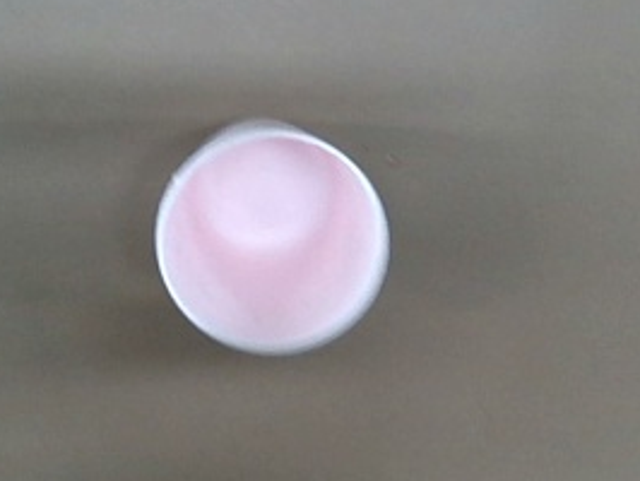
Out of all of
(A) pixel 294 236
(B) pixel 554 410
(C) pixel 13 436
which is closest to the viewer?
(A) pixel 294 236

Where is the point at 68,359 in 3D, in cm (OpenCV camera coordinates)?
(-10.8, 5.1, 39.7)

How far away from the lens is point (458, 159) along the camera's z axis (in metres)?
0.39

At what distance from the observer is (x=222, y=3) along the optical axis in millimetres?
362

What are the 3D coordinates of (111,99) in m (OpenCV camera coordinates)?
(-0.083, -0.056, 0.367)

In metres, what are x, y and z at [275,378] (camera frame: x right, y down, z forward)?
(-0.020, 0.061, 0.412)

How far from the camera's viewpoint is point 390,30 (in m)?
0.37

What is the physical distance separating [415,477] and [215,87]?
20.1 cm

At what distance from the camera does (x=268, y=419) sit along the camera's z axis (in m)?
0.42

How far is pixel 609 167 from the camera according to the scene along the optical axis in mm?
401

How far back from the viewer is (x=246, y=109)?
1.231 ft

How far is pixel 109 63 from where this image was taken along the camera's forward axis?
363 mm

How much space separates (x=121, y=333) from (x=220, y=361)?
4.5 cm

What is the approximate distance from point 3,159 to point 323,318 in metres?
0.15

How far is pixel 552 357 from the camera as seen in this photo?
425mm

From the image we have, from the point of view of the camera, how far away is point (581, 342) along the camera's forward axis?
42.5 centimetres

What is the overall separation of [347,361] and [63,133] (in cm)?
15.6

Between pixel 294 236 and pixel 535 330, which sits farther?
pixel 535 330

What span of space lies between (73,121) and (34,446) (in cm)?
14.6

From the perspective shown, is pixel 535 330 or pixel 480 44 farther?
pixel 535 330

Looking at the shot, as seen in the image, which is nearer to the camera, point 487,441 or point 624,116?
point 624,116

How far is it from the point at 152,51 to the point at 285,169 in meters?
0.07

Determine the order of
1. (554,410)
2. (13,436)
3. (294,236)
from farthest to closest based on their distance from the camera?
(554,410), (13,436), (294,236)
